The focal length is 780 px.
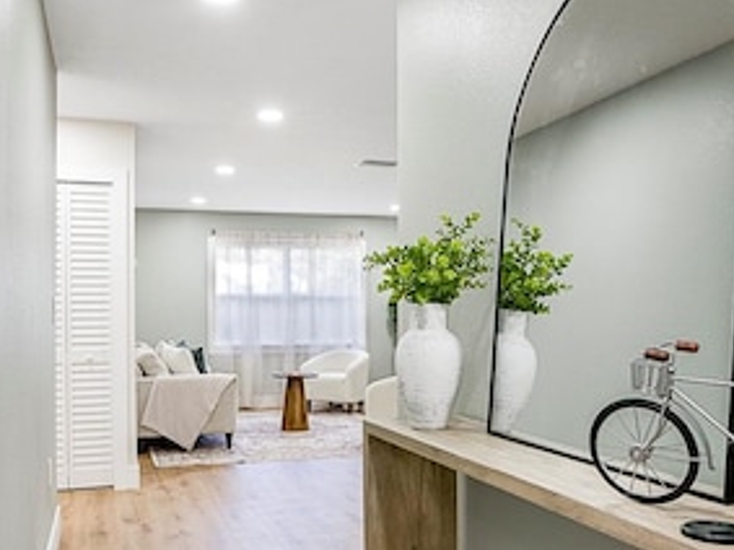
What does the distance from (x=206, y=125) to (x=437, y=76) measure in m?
2.84

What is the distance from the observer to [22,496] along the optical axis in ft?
7.35

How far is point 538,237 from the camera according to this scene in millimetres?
1800

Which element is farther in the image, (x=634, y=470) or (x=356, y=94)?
(x=356, y=94)

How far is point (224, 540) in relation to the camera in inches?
148

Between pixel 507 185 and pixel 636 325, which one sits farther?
pixel 507 185

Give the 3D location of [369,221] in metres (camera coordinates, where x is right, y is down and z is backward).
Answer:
(0.01, -0.66, -10.01)

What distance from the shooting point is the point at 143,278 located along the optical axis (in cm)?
906

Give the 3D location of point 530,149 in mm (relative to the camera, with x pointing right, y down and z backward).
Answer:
(376, -289, -1860)

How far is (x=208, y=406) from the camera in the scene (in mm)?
6380

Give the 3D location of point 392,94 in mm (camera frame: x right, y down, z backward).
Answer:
(128, -962, -4276)

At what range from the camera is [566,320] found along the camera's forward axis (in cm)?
170

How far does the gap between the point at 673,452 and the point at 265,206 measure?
772 cm

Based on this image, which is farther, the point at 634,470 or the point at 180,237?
the point at 180,237

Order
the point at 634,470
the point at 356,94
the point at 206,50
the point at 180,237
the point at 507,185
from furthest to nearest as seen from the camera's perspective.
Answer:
1. the point at 180,237
2. the point at 356,94
3. the point at 206,50
4. the point at 507,185
5. the point at 634,470

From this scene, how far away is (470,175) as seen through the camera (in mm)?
2198

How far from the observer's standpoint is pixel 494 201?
6.83ft

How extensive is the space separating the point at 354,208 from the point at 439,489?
23.0 feet

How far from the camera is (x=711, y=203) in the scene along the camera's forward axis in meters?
1.36

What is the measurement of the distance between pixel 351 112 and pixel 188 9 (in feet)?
5.58

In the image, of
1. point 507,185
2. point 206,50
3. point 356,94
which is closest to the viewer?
point 507,185

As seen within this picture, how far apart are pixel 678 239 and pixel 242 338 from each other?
8.19m

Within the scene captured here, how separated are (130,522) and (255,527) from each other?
2.26 feet
